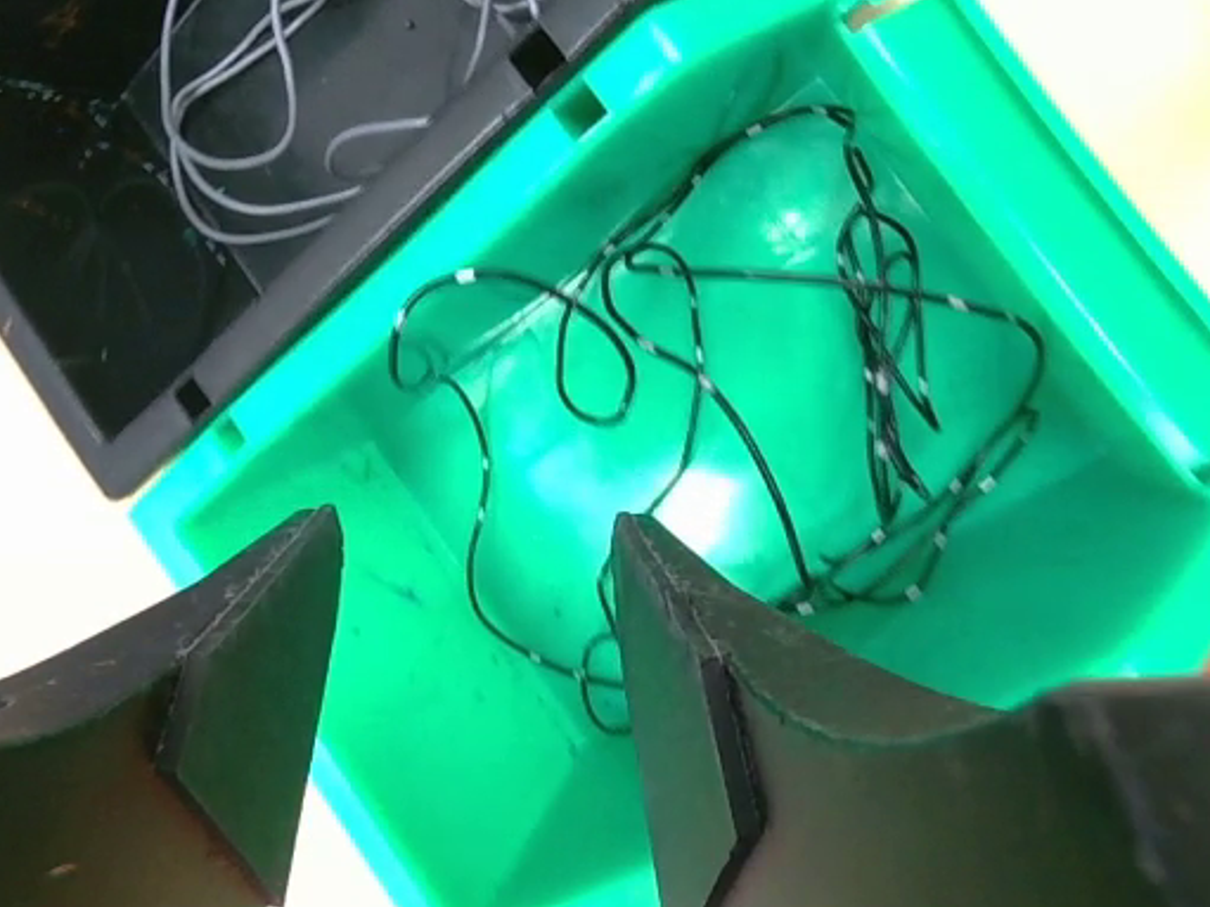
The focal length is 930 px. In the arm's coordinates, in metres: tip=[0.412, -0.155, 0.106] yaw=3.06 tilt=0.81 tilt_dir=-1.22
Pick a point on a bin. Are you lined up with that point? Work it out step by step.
Bin: at (462, 766)
Going straight down, the gripper lands at: (625, 434)
Offset right in the image ≈ -0.023 m
Offset up in the image ≈ -0.069 m
Image right, in the arm's axes = (cos(yaw), sin(yaw)) = (cos(3.06), sin(3.06)) = (-0.997, 0.082)
Image up, in the arm's axes = (-sin(yaw), cos(yaw)) = (-0.082, -0.997)
Move = offset right * image right + offset up * image up = -0.023 * (-0.997, 0.082) + (-0.069) * (-0.082, -0.997) = (0.029, 0.067) m
New position = tip + move = (0.412, -0.155) + (0.029, 0.067) = (0.441, -0.088) m
Length of the move = sqrt(0.029^2 + 0.067^2) = 0.073 m
Lined up (within 0.02 m)? 0.073 >= 0.02, so no
